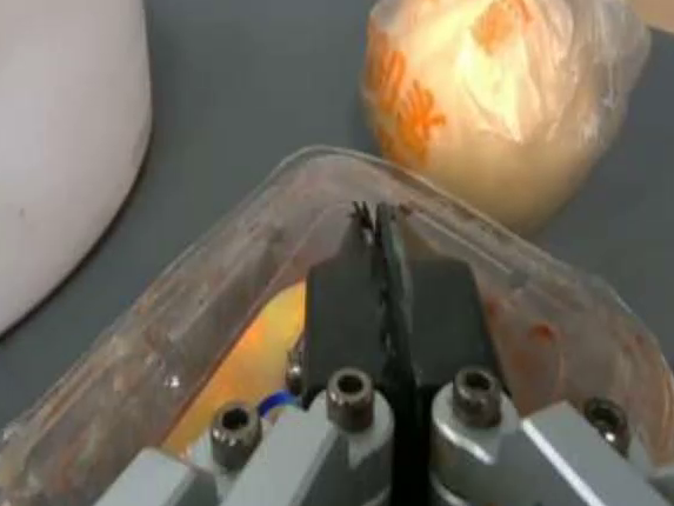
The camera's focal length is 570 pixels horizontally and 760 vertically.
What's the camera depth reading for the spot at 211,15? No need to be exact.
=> around 301 mm
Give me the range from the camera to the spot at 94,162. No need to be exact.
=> around 188 mm
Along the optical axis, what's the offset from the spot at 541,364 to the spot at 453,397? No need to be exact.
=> around -60 mm
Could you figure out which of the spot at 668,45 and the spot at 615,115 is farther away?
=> the spot at 668,45
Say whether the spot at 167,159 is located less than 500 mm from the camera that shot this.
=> yes
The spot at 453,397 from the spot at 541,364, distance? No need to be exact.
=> around 70 mm
